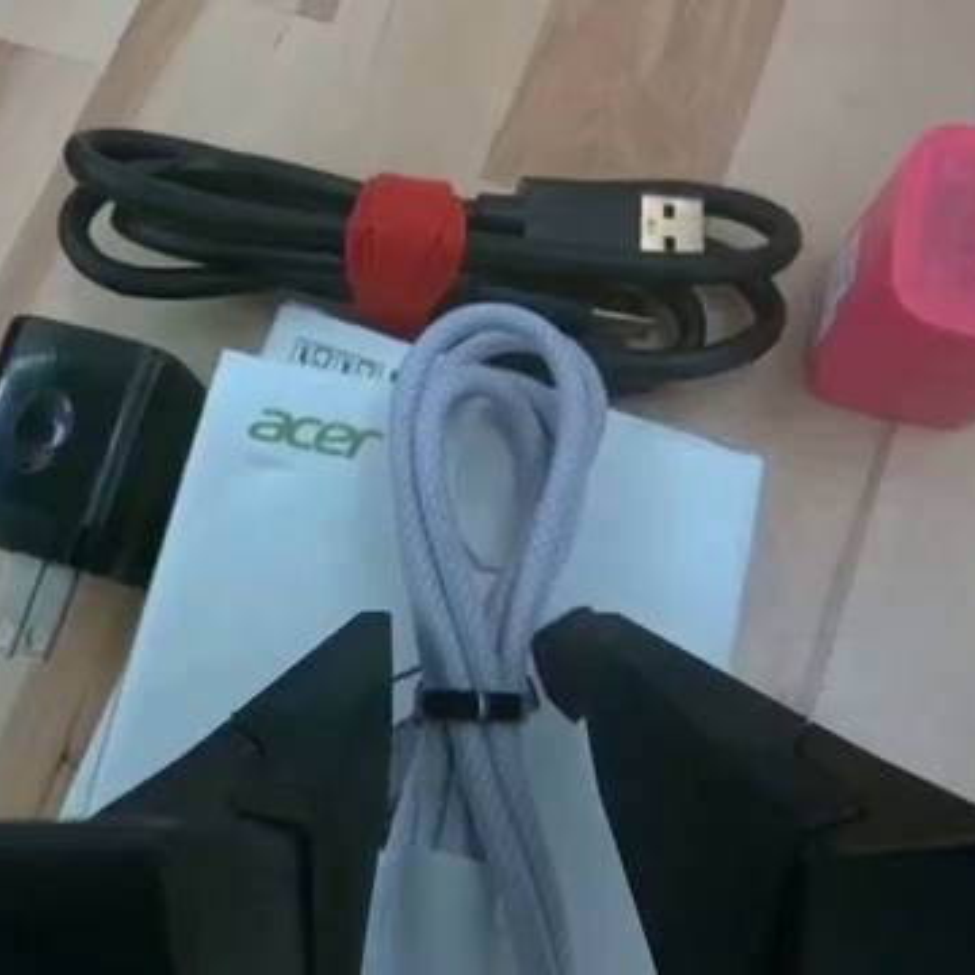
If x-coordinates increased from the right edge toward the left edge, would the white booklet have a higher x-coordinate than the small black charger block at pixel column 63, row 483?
no
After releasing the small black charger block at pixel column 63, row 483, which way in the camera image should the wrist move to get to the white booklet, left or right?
right
